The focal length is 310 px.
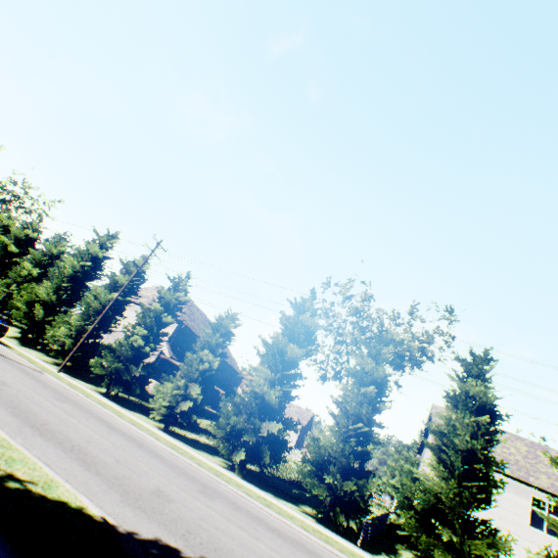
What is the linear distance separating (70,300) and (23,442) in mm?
24837

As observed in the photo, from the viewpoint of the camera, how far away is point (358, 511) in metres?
15.5

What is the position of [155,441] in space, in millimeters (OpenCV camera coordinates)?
(-5861, 7757, 14983)

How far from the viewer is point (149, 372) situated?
75.4ft

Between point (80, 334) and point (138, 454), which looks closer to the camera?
point (138, 454)

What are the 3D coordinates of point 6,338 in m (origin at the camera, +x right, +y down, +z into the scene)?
(-22.15, 4.92, 26.32)

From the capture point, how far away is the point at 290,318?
67.8ft

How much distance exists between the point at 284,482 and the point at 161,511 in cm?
1606

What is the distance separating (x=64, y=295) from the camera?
29.4 m

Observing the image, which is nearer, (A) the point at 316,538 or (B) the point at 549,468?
(A) the point at 316,538

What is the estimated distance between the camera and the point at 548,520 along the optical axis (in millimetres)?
13739

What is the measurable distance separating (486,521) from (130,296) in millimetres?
27931

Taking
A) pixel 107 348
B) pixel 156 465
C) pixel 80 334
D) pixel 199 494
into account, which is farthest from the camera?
pixel 80 334

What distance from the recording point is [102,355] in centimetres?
2597

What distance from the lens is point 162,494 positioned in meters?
8.38

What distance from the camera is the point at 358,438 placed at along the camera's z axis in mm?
17130

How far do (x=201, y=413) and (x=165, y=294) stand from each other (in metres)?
9.52

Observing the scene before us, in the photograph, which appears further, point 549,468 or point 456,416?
point 549,468

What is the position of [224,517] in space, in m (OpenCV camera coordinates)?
(-1.56, 6.94, 9.00)

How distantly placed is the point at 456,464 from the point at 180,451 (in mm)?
13026

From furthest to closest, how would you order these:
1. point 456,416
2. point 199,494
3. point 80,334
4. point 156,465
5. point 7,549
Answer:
1. point 80,334
2. point 456,416
3. point 156,465
4. point 199,494
5. point 7,549

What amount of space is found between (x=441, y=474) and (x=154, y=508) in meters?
14.1

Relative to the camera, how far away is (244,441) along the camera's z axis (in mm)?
18169
